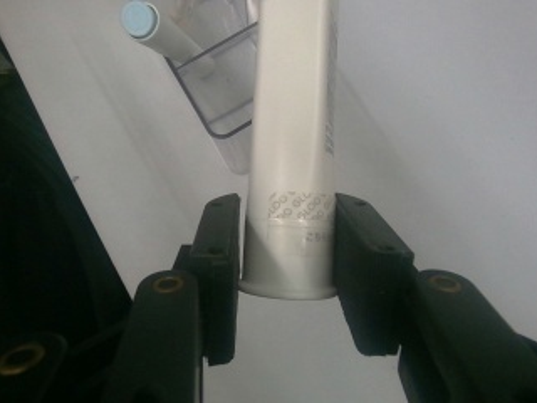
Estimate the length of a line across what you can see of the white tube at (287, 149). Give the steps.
Actual span ~ 2.0 cm
Endpoints: (251, 149), (332, 149)
Apparent span = 332 - 251 = 81 px
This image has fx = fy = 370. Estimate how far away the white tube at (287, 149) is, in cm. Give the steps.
Distance = focal length * actual span / apparent span = 370 * 2.0 / 81 = 9.1 cm
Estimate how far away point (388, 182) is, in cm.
24.0
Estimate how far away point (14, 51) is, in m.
0.27
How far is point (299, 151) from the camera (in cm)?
9.0
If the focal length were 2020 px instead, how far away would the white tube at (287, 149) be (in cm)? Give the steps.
Distance = focal length * actual span / apparent span = 2020 * 2.0 / 81 = 49.9 cm
